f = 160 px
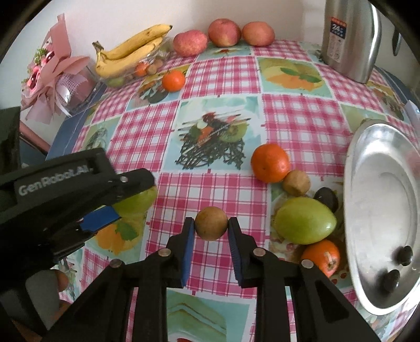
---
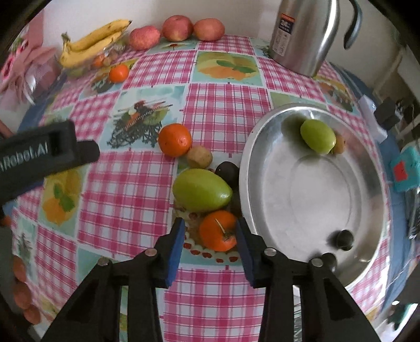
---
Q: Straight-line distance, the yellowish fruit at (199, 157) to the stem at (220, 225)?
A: 7cm
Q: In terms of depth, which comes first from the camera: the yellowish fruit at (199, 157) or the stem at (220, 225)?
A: The stem
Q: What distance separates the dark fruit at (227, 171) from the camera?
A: 15cm
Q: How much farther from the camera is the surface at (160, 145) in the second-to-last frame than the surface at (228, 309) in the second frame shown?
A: 8cm
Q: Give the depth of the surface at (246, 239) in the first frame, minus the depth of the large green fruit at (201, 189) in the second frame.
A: -4cm
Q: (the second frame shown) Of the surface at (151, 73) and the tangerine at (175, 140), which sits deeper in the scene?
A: The surface at (151, 73)
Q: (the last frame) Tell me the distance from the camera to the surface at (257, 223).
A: 14cm
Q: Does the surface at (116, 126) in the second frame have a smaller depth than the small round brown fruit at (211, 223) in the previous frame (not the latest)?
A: No
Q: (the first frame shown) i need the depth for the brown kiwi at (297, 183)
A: 13cm
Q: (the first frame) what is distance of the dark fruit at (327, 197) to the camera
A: 11cm
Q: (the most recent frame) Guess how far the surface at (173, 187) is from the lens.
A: 14cm
